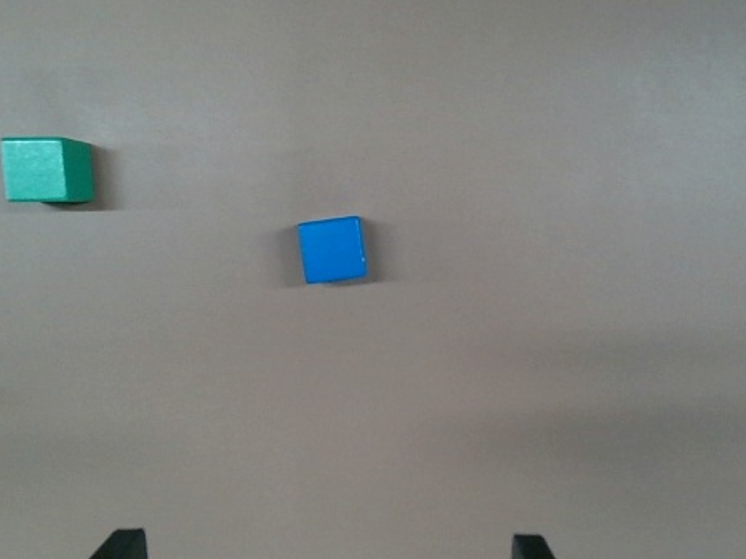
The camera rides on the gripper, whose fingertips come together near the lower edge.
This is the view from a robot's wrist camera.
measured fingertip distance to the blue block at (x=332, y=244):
36.4 centimeters.
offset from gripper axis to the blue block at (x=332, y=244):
Left: 2.2 centimeters, up: 8.3 centimeters.
